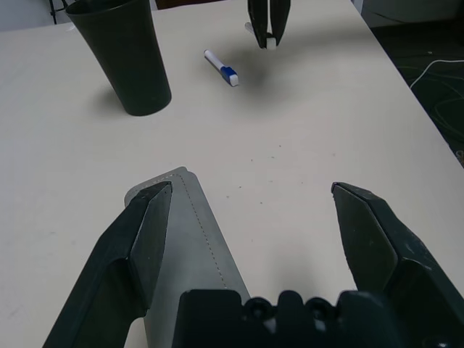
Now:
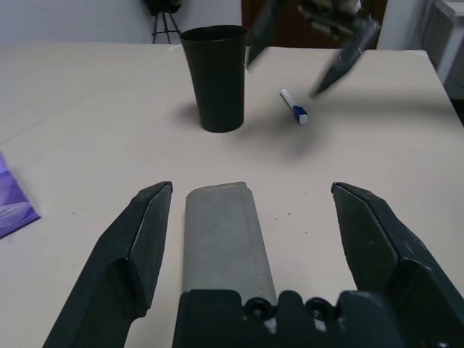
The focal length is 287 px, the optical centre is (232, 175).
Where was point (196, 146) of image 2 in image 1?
[124, 136]
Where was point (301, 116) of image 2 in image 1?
[231, 77]
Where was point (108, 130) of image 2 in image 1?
[16, 139]
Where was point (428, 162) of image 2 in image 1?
[365, 100]
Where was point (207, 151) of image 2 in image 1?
[138, 139]
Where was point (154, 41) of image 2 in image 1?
[55, 21]
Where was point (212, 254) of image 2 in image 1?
[164, 259]
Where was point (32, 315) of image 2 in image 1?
out of view
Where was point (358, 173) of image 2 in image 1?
[301, 126]
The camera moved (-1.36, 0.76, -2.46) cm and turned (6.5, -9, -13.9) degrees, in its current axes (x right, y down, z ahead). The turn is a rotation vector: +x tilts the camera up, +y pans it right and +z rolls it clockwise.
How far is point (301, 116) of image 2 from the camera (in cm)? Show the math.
Same point in image 1: (231, 77)
Lens distortion: small
With the camera's turn undone = (231, 77) rotated by (-6.5, 9, 13.9) degrees = (295, 118)
Shift in x = 295 − 301 = -6 px, too small to triangulate
Estimated depth ≈ 37.8 cm
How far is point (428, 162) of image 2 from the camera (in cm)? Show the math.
Same point in image 1: (365, 100)
Lens distortion: small
With the camera's turn undone = (365, 100) rotated by (-6.5, 9, 13.9) degrees = (433, 170)
Shift in y = 170 − 162 = 8 px, too small to triangulate
Estimated depth ≈ 29.6 cm
